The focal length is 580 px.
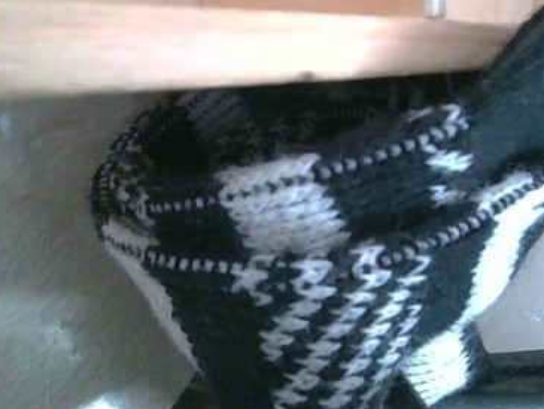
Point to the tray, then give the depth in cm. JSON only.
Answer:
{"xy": [114, 39], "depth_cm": 4.2}

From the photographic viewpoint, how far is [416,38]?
6.1 centimetres

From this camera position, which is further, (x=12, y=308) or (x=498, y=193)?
(x=12, y=308)

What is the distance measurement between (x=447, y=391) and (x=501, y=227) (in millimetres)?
51

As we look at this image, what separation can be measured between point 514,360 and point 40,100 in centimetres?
10.3

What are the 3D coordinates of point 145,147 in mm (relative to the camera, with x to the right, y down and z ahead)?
(-18, -8, 85)

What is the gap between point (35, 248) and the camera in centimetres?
9.0

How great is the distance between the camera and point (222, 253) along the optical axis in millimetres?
59

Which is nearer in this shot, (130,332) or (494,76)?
(494,76)

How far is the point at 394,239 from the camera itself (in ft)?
0.19

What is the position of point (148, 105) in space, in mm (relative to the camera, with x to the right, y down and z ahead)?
(-21, -17, 97)

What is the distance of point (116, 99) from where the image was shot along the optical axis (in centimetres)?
9.4

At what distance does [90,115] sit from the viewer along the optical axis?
0.09m

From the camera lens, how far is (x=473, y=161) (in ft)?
0.20

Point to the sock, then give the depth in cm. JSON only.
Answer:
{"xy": [322, 255], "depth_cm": 5.7}

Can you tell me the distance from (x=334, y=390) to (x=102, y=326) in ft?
0.15

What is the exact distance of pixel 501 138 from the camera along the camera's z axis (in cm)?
6.2

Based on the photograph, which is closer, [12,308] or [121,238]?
[121,238]
